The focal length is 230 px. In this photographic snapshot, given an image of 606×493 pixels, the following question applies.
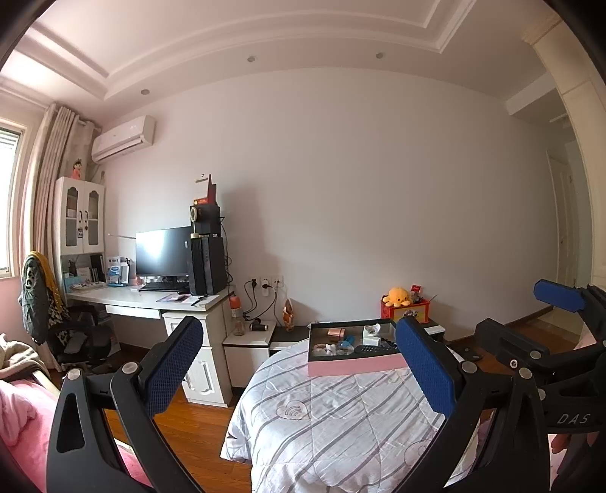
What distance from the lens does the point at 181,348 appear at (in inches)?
3.37

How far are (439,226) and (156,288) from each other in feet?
7.48

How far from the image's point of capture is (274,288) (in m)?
1.69

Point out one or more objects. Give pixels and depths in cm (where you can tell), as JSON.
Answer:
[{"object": "pink shallow box", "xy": [356, 365], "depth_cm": 51.3}, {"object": "office chair", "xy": [76, 341]}]

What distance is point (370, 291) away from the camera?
167.4cm

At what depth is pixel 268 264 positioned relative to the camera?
1.70 meters

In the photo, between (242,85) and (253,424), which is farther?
(242,85)

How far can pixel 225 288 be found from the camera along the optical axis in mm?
1596

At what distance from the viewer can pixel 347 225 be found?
1675mm

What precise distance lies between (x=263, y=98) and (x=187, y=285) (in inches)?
64.99

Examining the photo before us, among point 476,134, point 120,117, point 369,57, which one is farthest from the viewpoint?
point 120,117

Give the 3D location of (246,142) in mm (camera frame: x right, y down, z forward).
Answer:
(-403, -851, 1699)

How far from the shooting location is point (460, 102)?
1.59 m

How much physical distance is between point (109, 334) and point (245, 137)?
1.97 metres

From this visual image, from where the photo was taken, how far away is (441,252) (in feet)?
5.40

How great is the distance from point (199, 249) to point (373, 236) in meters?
1.22

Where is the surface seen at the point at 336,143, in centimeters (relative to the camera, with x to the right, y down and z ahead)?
(30.9, -82.4, 167.1)

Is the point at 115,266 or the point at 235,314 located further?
the point at 115,266
